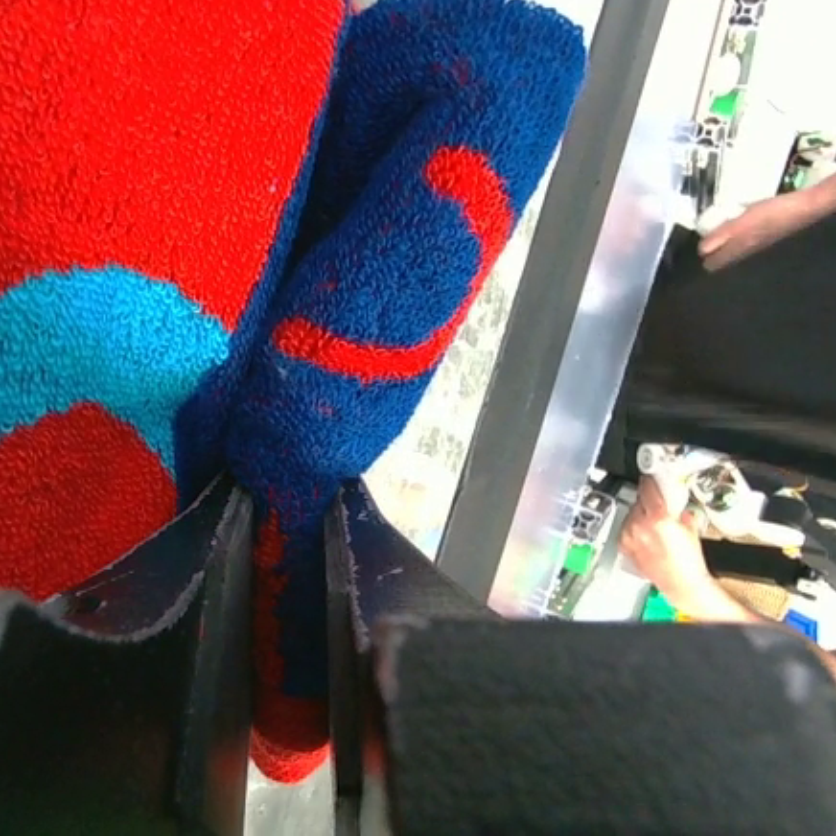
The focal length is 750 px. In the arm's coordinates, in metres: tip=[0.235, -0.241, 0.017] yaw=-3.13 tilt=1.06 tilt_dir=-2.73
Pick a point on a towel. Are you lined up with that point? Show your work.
Towel: at (106, 221)
Where the gripper would land if lowered vertically: (256, 453)
Offset right in the picture ≈ -0.035 m
Offset up in the picture ≈ 0.060 m
Picture right, in the arm's axes = (cos(yaw), sin(yaw)) = (cos(-3.13), sin(-3.13)) = (-1.000, -0.012)
Picture up, in the arm's axes = (-sin(yaw), cos(yaw)) = (0.012, -1.000)
Move = offset right * picture right + offset up * picture up = -0.035 * (-1.000, -0.012) + 0.060 * (0.012, -1.000) = (0.036, -0.060) m
New position = tip + move = (0.235, -0.241) + (0.036, -0.060) = (0.271, -0.301) m
Distance to move = sqrt(0.036^2 + (-0.060)^2) = 0.070 m
Lined up (within 0.02 m)? 0.070 >= 0.02, so no
